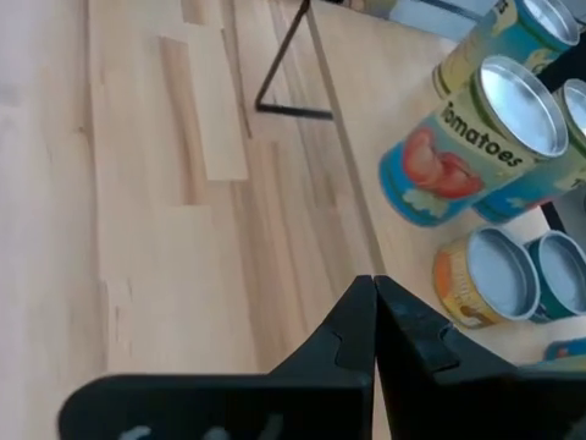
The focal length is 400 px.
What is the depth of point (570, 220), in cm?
224.4
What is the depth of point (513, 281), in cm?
26.7
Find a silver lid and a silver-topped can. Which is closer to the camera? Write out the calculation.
Silver lid: pixel (521, 103), depth ≈ 22.4 cm
Silver-topped can: pixel (528, 29), depth ≈ 30.2 cm
Comparison: 22.4 < 30.2
Closer to the camera: silver lid
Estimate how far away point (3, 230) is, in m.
0.288
